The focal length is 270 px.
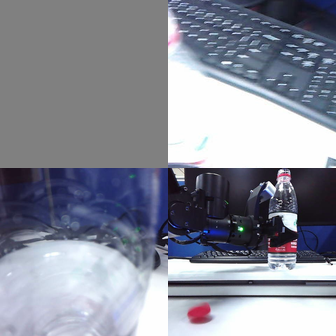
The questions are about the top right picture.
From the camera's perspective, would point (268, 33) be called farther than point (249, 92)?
Yes

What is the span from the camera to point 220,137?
0.36m

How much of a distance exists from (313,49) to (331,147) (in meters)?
0.16

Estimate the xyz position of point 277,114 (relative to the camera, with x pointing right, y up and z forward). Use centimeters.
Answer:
(3.6, -4.4, 38.7)

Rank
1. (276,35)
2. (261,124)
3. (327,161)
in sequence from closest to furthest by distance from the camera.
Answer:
(327,161), (261,124), (276,35)

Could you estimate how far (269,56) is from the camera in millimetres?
425

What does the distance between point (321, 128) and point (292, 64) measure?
0.358 feet

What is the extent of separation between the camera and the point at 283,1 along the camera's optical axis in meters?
0.46

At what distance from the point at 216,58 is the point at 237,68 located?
40 mm

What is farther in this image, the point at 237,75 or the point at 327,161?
the point at 237,75

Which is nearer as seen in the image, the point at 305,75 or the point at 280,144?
the point at 280,144

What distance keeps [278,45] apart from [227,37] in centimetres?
8.7

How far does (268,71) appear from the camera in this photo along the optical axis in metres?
0.41

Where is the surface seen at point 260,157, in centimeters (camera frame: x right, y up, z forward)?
(1.0, -9.3, 34.4)

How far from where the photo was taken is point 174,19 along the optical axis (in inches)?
18.91

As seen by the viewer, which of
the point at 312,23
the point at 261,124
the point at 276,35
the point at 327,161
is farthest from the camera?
the point at 312,23

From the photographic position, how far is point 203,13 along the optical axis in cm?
48.6

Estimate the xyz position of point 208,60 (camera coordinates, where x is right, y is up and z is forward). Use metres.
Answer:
(-0.067, 0.037, 0.426)

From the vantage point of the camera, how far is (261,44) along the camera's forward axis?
44.0 centimetres

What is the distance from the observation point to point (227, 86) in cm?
41.8

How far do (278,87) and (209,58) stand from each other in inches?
4.74

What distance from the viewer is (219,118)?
382mm

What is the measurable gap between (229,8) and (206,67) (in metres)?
0.14
